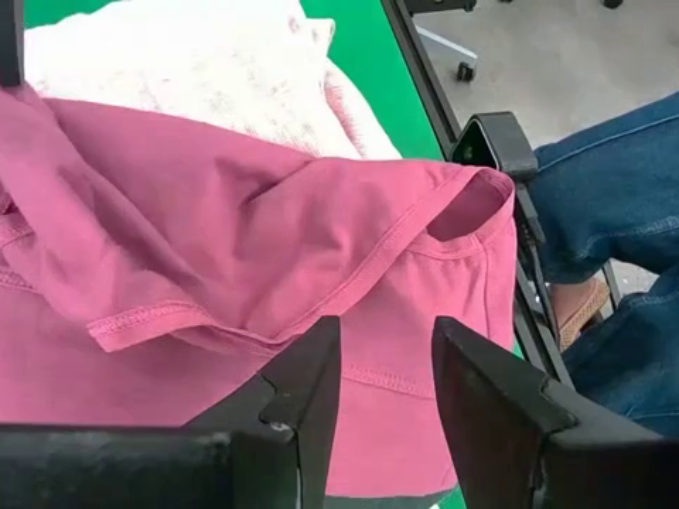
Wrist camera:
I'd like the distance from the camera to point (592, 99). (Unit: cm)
150.3 cm, roughly.
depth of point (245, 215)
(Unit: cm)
Looks like 15.9 cm.
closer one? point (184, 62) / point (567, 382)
Point (184, 62), it seems.
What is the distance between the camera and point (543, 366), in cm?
It's roughly 26.2 cm from the lens.
